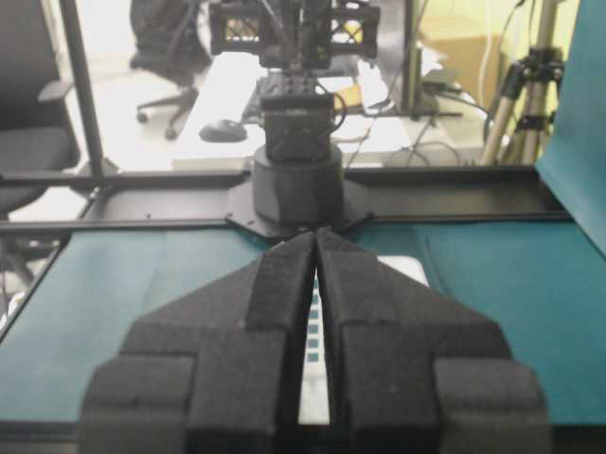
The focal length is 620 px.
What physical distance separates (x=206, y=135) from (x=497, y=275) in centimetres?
70.6

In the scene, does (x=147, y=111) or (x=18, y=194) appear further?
(x=147, y=111)

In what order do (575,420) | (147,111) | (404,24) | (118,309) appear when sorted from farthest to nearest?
(147,111) > (404,24) > (118,309) > (575,420)

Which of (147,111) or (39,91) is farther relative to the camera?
(147,111)

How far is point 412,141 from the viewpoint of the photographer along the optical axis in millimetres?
1190

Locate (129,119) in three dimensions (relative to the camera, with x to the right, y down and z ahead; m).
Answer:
(-0.876, -0.599, 3.172)

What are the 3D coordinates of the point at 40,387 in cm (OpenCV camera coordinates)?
(-23.6, 13.8, 56.0)

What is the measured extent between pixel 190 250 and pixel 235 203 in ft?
0.356

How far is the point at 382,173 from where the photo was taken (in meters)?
0.932

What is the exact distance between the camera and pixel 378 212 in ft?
2.775

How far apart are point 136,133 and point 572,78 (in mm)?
2464

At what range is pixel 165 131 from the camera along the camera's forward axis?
9.851ft

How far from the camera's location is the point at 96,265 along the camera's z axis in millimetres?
738

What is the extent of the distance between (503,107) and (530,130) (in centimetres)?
6.8

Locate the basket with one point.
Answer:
(410, 271)

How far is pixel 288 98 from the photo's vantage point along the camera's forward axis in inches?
30.19

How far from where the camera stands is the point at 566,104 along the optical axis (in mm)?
864

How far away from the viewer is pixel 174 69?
9.839 feet
